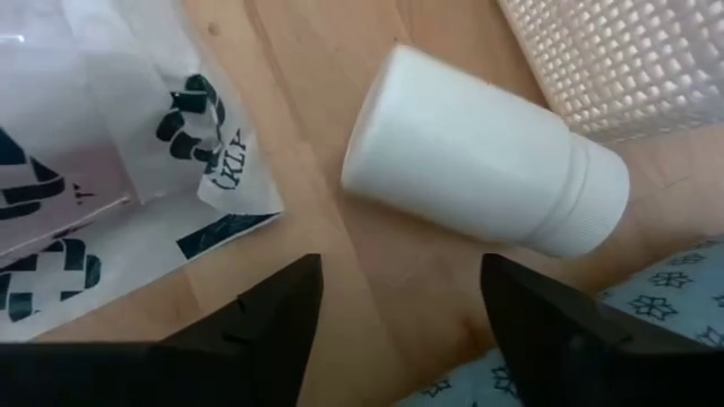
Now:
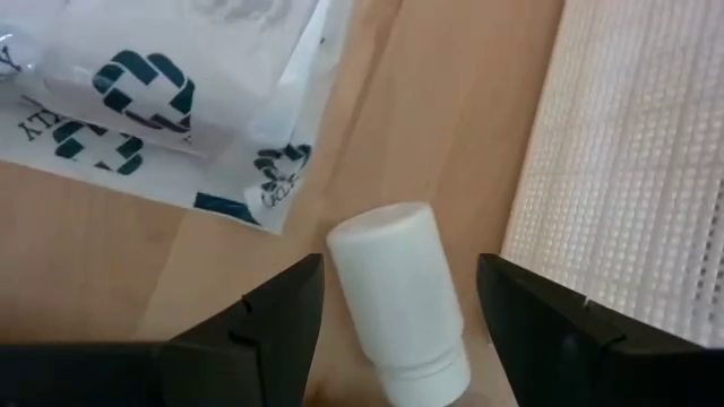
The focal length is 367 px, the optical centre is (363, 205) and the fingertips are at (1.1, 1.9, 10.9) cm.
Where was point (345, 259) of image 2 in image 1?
[381, 162]
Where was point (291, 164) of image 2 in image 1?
[204, 119]
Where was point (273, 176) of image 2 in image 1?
[209, 154]
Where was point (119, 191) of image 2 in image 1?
[105, 304]
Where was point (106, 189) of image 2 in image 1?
[91, 312]
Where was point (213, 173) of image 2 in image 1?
[167, 209]
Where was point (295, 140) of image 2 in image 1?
[176, 83]
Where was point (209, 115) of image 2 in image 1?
[52, 141]
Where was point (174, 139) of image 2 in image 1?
[72, 206]
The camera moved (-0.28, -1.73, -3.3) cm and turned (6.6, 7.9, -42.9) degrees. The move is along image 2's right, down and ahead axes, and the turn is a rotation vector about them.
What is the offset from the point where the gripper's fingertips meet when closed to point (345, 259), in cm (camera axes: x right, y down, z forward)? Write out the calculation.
Match in image 1: (381, 162)
Lens distortion: small
With the camera's turn undone = (381, 162) rotated by (-6.6, -7.9, 42.9) degrees = (344, 206)
Shift in y = 206 - 259 = -53 px
Pixels from centre = 206 - 205 = 1 px
Depth = (focal length · move down - pixels from centre · move ahead) / shift = (367 · (-1.73) - 1 · (-3.3)) / (-53) = (-634.91 - (-3.3)) / (-53) = -631.61 / (-53) = 11.9 cm
Right of the camera = (x - centre x) · depth / focal length = (345 - 363) · 11.9 / 367 = -0.6 cm
Down from the camera = (y - centre y) · depth / focal length = (259 - 205) · 11.9 / 367 = 1.8 cm
Offset = (right, down, depth) - fingertips = (-0.6, 1.8, 11.9) - (1.1, 1.9, 10.9) = (-1.7, -0.1, 1.0) cm
Would closing now pinch that exact spot? maybe
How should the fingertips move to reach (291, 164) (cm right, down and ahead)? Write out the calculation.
Match in image 1: (204, 119)
Lens distortion: small
With the camera's turn undone = (204, 119) rotated by (-6.6, -7.9, 42.9) degrees = (243, 51)
Shift in y = 51 - 164 = -113 px
Pixels from centre = 51 - 205 = -154 px
Depth = (focal length · move down - pixels from centre · move ahead) / shift = (367 · (-1.73) - (-154) · (-3.3)) / (-113) = (-634.91 - 508.2) / (-113) = -1143.11 / (-113) = 10.1 cm
Right of the camera = (x - centre x) · depth / focal length = (291 - 363) · 10.1 / 367 = -2.0 cm
Down from the camera = (y - centre y) · depth / focal length = (164 - 205) · 10.1 / 367 = -1.1 cm
Offset = (right, down, depth) - fingertips = (-2.0, -1.1, 10.1) - (1.1, 1.9, 10.9) = (-3.1, -3.0, -0.8) cm
Would closing now pinch that exact spot? no
